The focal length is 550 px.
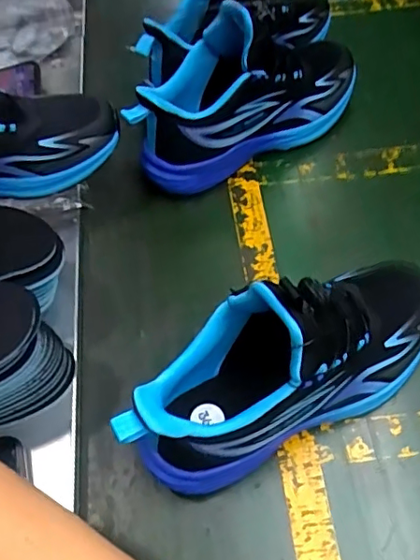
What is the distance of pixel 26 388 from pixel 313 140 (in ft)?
1.357

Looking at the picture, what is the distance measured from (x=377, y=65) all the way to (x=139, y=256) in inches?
16.64

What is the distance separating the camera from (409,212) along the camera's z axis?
0.574 m

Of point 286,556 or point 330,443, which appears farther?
point 330,443

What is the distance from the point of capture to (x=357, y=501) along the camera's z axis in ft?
1.410

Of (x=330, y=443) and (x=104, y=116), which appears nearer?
(x=330, y=443)

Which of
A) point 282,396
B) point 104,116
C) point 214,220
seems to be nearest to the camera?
point 282,396

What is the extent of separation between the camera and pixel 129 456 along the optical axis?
1.504ft

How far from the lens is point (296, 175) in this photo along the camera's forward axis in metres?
0.624

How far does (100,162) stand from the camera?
21.20 inches

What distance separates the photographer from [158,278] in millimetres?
541

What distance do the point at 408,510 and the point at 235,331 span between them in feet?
0.623

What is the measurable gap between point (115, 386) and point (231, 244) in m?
0.186

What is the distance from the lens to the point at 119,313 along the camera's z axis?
0.519 metres

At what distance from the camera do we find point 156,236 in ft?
1.892

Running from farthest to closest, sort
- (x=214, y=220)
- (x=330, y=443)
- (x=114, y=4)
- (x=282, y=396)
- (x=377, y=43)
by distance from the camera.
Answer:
1. (x=114, y=4)
2. (x=377, y=43)
3. (x=214, y=220)
4. (x=330, y=443)
5. (x=282, y=396)

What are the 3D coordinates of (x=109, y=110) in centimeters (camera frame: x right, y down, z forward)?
(-9.8, -16.6, 53.3)

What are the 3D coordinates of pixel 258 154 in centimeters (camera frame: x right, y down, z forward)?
(5.5, -14.2, 61.9)

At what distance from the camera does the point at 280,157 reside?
629 mm

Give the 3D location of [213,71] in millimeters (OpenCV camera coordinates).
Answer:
(4, -224, 589)

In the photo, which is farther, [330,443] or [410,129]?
[410,129]

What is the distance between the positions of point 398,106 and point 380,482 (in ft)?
1.520
